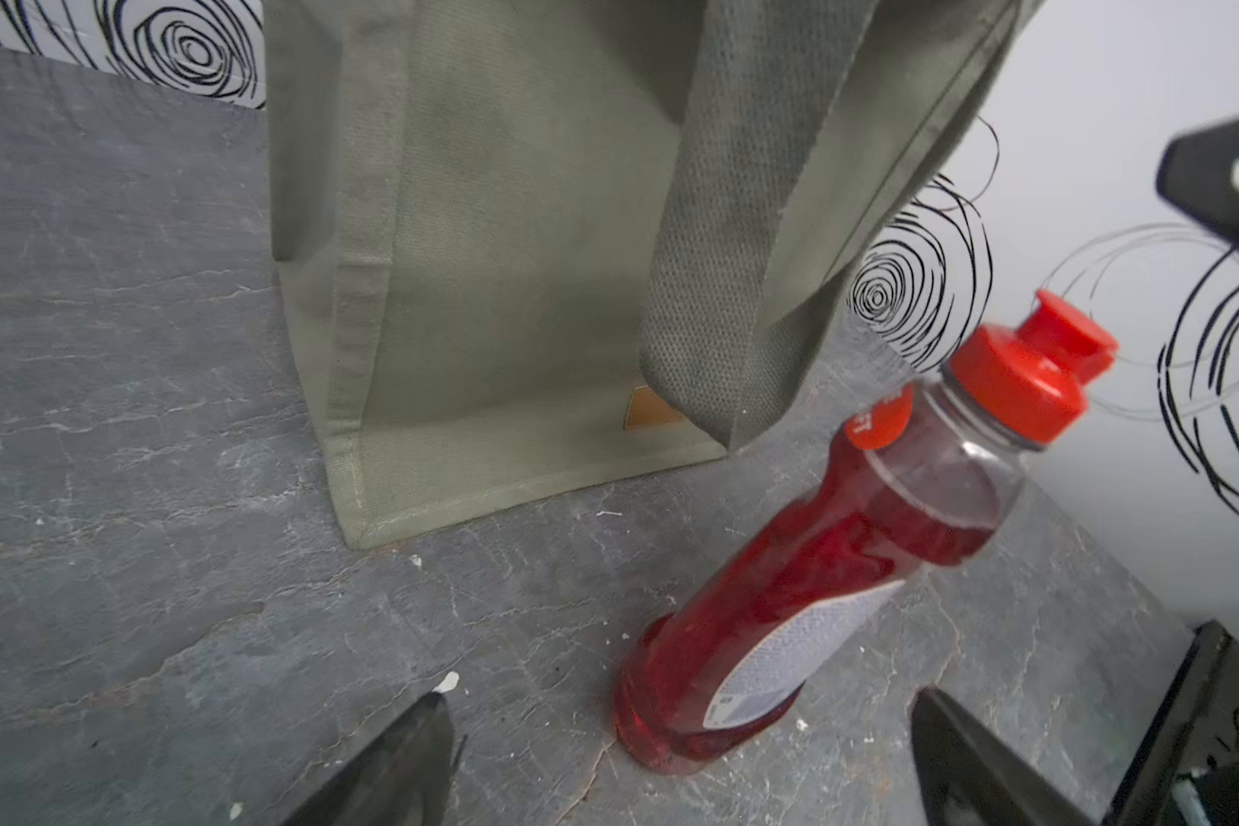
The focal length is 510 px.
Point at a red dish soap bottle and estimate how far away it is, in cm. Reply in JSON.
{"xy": [914, 495], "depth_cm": 12.5}
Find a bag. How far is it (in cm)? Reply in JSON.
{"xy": [594, 155], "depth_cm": 16.8}
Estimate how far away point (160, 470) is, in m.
0.211
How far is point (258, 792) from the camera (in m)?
0.158
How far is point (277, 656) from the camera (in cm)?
18.4
